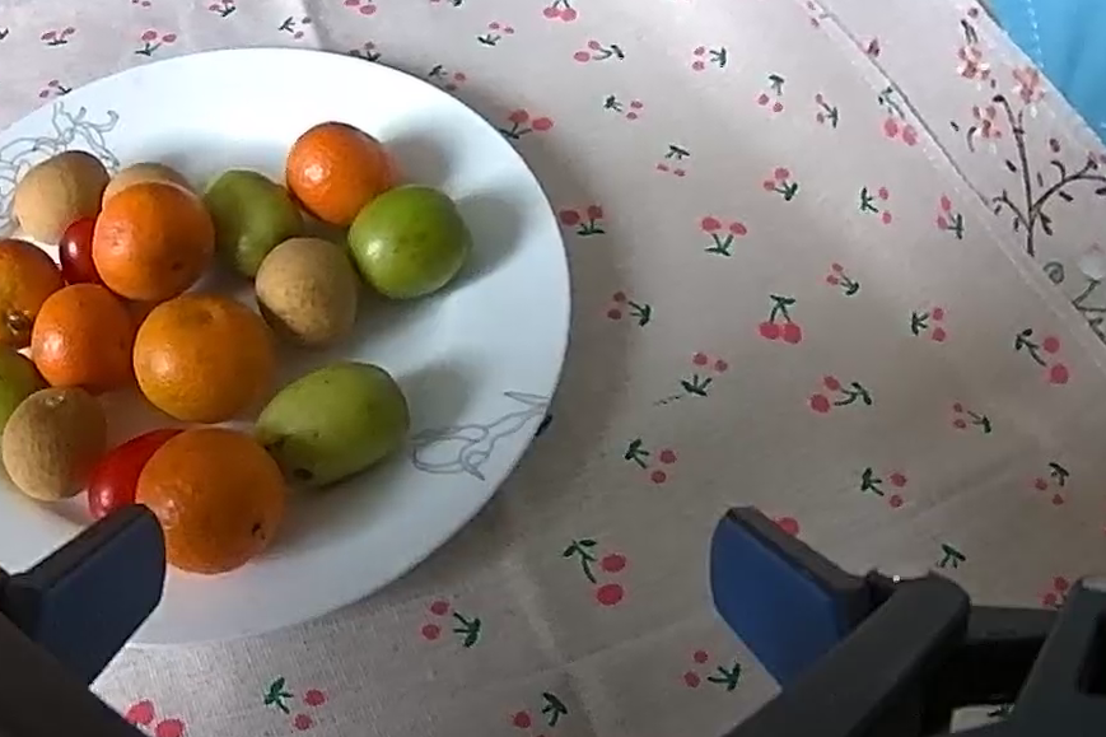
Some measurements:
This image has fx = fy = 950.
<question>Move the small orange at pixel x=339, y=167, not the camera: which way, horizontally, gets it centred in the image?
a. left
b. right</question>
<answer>b</answer>
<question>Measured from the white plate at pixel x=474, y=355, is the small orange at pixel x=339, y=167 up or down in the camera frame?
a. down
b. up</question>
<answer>b</answer>
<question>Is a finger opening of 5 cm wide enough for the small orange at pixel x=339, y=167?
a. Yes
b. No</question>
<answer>a</answer>
